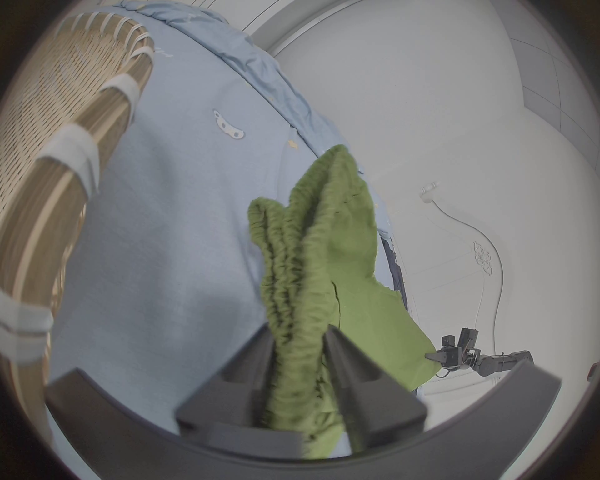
The point at (402, 148) sits 134 centimetres from the camera.
The depth of the point at (236, 103) is 21 centimetres.
The point at (243, 234) is at a depth of 13 centimetres.
The direct distance between the point at (205, 210) and the point at (236, 103) works out to 23 centimetres.
As the crow flies, the point at (236, 267) to the point at (402, 148) is 189 centimetres.
The z-distance from the camera to the point at (236, 267) is 11 centimetres.
The estimated distance from the point at (410, 117) to the point at (243, 234) is 180 centimetres.
